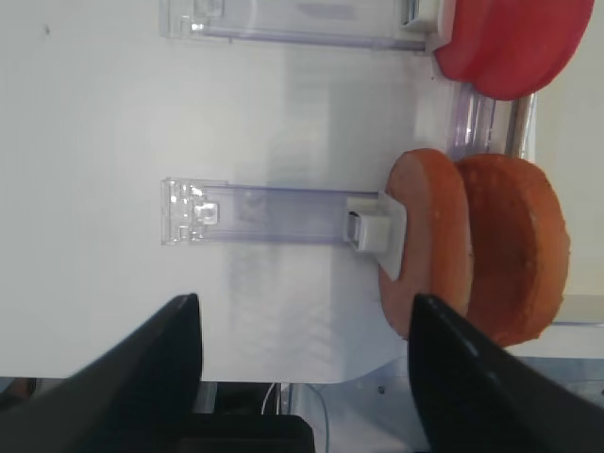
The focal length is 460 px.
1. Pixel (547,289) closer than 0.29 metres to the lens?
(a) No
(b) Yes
(b) Yes
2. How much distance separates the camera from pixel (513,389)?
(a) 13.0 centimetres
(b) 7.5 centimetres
(b) 7.5 centimetres
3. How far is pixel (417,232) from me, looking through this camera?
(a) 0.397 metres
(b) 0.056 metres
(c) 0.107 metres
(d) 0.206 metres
(d) 0.206 metres
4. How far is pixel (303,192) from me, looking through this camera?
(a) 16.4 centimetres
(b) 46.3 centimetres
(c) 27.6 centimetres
(c) 27.6 centimetres
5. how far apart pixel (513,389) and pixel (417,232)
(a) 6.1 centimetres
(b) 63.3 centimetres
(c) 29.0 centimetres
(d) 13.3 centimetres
(d) 13.3 centimetres
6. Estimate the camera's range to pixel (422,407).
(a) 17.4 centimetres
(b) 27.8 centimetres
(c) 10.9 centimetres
(c) 10.9 centimetres
